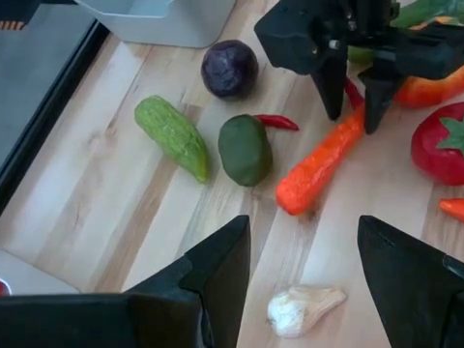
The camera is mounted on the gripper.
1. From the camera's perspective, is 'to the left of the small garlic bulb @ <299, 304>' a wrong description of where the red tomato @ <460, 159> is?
Yes.
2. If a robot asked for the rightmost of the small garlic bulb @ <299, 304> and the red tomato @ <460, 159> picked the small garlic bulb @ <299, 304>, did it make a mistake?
Yes.
